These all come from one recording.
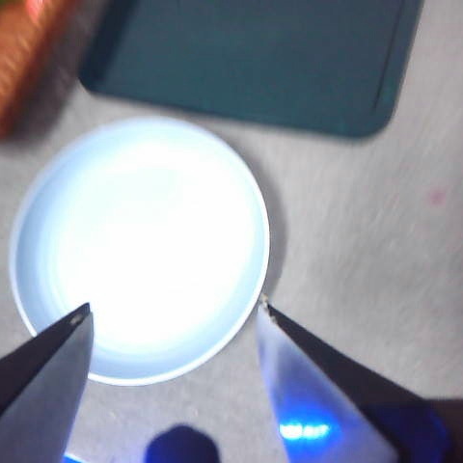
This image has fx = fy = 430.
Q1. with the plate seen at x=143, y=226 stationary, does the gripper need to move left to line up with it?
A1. yes

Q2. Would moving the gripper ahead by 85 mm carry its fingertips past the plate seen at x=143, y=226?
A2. no

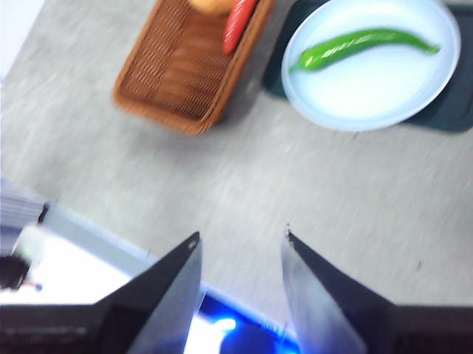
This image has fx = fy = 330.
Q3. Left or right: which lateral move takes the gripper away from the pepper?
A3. left

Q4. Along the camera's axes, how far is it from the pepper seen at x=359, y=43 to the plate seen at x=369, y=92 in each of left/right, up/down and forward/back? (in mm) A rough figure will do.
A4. right: 14 mm / down: 60 mm / forward: 3 mm

